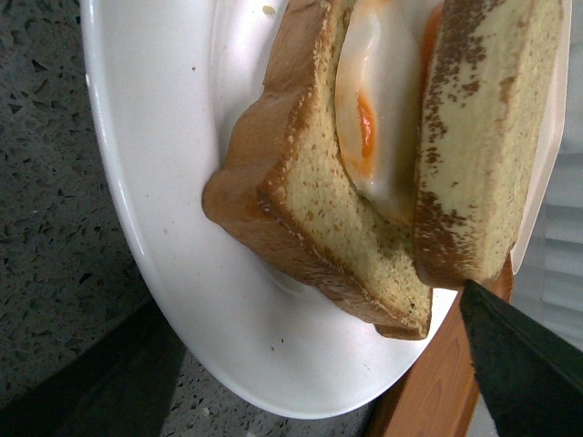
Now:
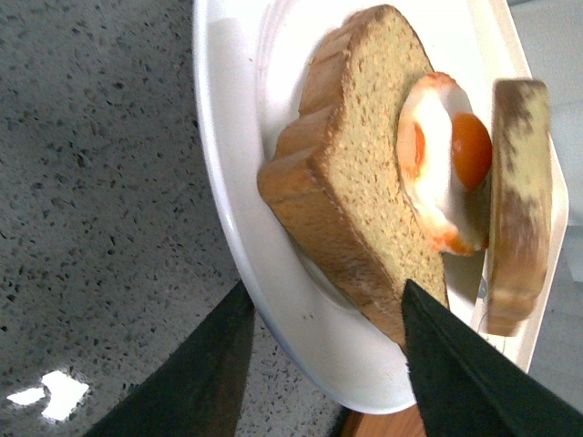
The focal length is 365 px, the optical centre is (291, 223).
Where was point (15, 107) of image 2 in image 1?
out of view
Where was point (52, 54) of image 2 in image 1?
out of view
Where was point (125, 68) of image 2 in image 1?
out of view
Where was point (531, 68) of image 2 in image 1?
[576, 6]
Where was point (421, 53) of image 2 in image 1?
out of view
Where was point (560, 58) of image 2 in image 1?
out of view
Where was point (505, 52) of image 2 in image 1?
out of view
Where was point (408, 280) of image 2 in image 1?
on the gripper
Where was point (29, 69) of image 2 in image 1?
out of view
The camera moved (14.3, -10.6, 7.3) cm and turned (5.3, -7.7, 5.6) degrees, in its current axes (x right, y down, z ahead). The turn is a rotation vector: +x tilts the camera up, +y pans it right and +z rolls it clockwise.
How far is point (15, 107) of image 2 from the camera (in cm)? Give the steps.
Match in image 1: out of view, so can't triangulate
Depth by eye ≈ 10.2 cm
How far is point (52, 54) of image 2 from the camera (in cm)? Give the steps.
Match in image 1: out of view, so can't triangulate
Depth by eye ≈ 10.8 cm
